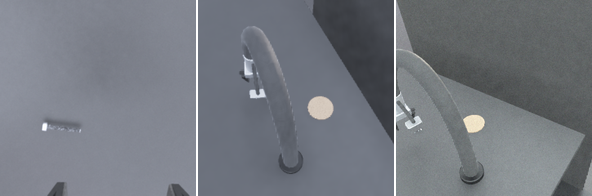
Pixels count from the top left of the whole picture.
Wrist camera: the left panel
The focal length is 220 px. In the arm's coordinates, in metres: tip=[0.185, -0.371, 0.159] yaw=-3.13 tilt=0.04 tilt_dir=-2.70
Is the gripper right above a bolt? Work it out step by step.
Bolt: at (58, 128)
Where the gripper would land: (108, 116)
Gap right in the picture ≈ -0.043 m
Gap up in the picture ≈ -0.009 m
Picture right, in the arm's axes = (cos(yaw), sin(yaw)) = (cos(-3.13), sin(-3.13)) = (-1.000, -0.012)
Picture up, in the arm's axes = (-sin(yaw), cos(yaw)) = (0.012, -1.000)
Move = gap right · picture right + gap up · picture up = -0.043 · (-1.000, -0.012) + (-0.009) · (0.012, -1.000) = (0.043, 0.010) m
Target = tip + move = (0.185, -0.371) + (0.043, 0.010) = (0.228, -0.361) m
Length of the move = √(0.043² + 0.010²) = 0.044 m
Lined up (within 0.02 m)? 0.044 ≥ 0.02, so no
